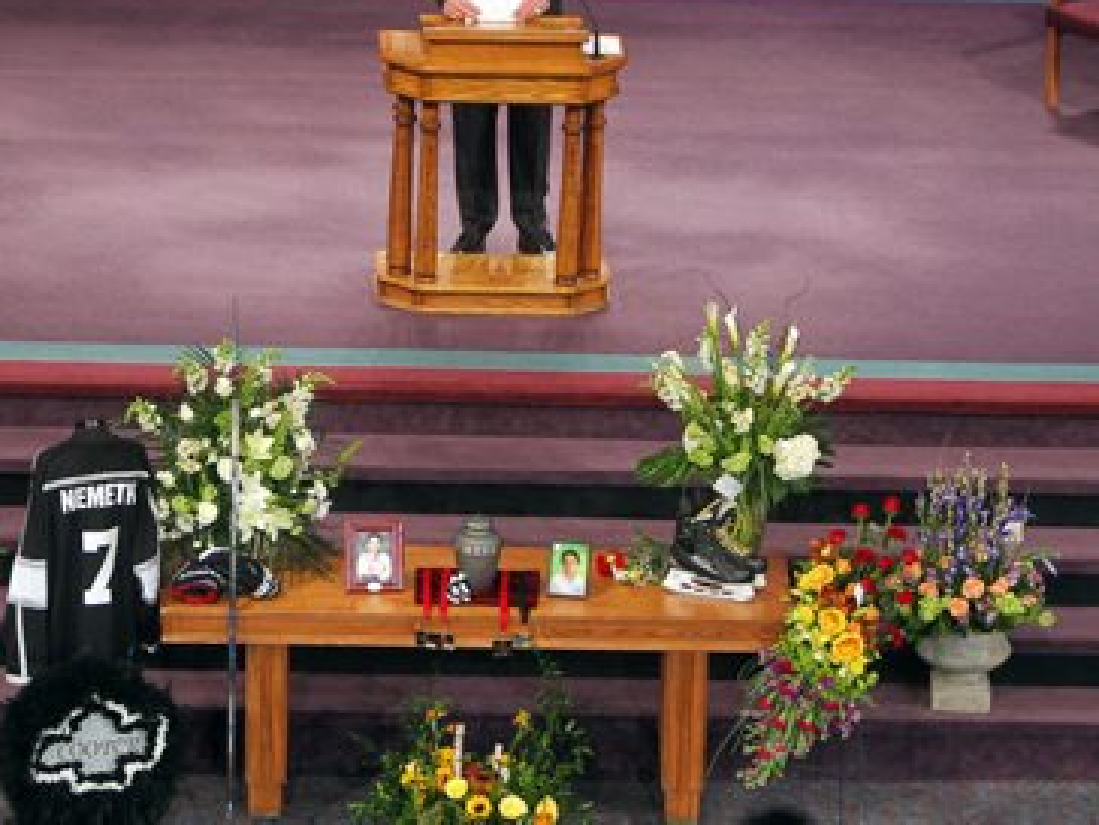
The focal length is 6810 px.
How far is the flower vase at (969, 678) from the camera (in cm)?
1812.5
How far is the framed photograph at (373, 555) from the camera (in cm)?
1751.6
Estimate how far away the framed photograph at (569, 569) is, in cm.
1750.0
